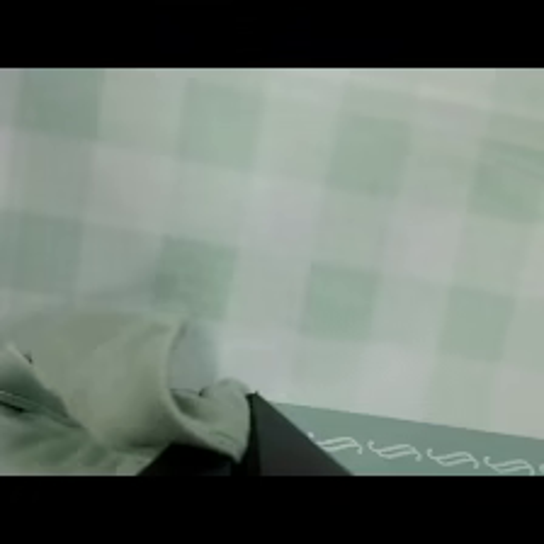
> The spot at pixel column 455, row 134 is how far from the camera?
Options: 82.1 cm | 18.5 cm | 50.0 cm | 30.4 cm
30.4 cm
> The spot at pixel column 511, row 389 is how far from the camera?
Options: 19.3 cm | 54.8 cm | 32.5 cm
32.5 cm
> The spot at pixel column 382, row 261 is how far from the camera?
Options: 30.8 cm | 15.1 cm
30.8 cm
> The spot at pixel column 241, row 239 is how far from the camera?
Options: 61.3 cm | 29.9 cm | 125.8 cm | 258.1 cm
29.9 cm
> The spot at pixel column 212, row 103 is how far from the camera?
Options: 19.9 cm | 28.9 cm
28.9 cm
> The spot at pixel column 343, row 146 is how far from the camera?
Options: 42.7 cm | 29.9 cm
29.9 cm
